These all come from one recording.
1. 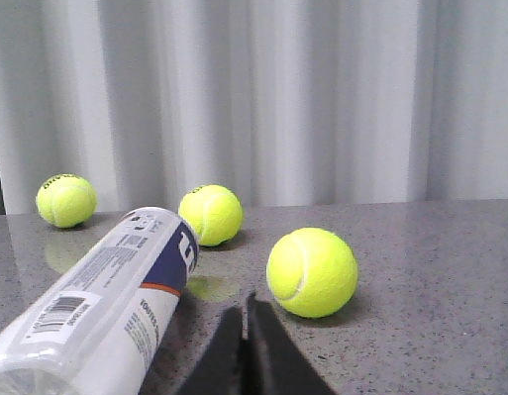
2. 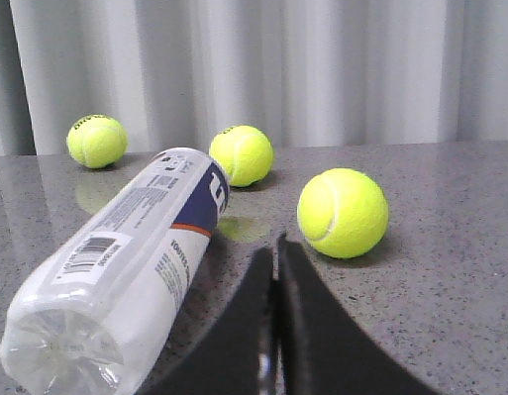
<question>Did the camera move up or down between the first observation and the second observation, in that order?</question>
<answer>down</answer>
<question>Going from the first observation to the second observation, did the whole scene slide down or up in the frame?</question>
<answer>up</answer>
